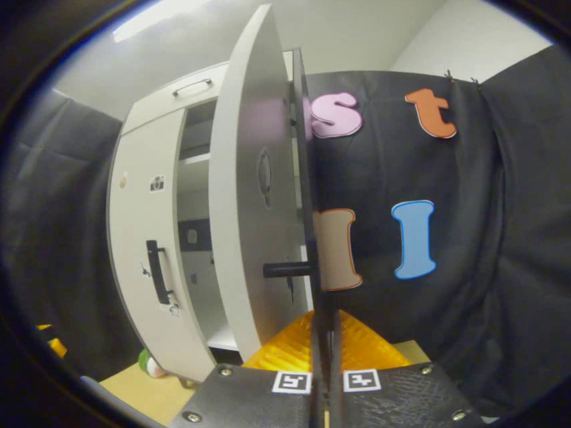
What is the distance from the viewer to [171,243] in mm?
352

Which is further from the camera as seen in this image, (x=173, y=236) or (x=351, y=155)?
(x=351, y=155)

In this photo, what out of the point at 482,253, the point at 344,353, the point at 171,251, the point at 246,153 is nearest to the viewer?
the point at 344,353

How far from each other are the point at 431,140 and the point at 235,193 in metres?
0.71

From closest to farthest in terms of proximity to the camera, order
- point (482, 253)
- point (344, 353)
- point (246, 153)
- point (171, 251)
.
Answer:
1. point (344, 353)
2. point (246, 153)
3. point (171, 251)
4. point (482, 253)

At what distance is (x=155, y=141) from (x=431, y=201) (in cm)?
77.9

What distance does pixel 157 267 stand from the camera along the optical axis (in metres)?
0.32

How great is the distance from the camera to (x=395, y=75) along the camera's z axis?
1.906 ft

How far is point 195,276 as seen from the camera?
0.64 meters

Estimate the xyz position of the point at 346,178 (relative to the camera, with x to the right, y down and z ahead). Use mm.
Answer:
(182, -125, 618)

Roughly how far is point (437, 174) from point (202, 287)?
872 mm

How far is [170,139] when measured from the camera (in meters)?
0.38

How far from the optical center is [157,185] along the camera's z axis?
1.225 feet

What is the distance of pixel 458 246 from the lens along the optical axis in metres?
0.52

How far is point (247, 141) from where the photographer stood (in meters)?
0.11

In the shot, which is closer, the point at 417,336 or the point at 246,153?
the point at 246,153

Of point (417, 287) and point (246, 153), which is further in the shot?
point (417, 287)

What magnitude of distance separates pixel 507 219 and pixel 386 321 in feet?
2.01

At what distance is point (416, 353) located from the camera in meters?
0.51

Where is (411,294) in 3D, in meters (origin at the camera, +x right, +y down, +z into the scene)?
(0.411, 0.308, 0.574)

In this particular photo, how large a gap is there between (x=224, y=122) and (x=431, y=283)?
0.76 meters

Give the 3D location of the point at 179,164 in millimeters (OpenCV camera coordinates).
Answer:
(-225, -116, 392)
